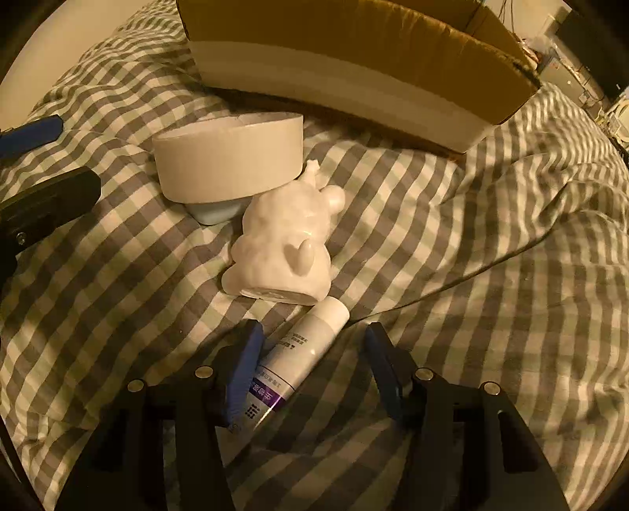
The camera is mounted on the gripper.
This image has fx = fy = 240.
- Can you tell me which is farther away, the point at (276, 140) or the point at (350, 284)? Answer in a sentence.
- Depth comparison of the point at (276, 140) and the point at (350, 284): the farther is the point at (350, 284).
- quick q: the point at (342, 177) farther from cam than the point at (458, 324)?
- yes
- I wonder if the point at (195, 224) is further away from the camera than the point at (267, 126).
- yes
- What distance separates the point at (370, 239) from the camera? Answer in a sentence.
- The point at (370, 239) lies at roughly 12.4 cm from the camera.
- What's the as-the-crow-flies distance from the point at (195, 224) to the point at (350, 284)? Answer in a sentence.
- The segment joining the point at (195, 224) and the point at (350, 284) has a length of 8.5 cm.
- Determine the distance from the point at (458, 324) to the point at (370, 239). Answer in a sentence.
- distance from the point at (458, 324) to the point at (370, 239) is roughly 6.3 cm
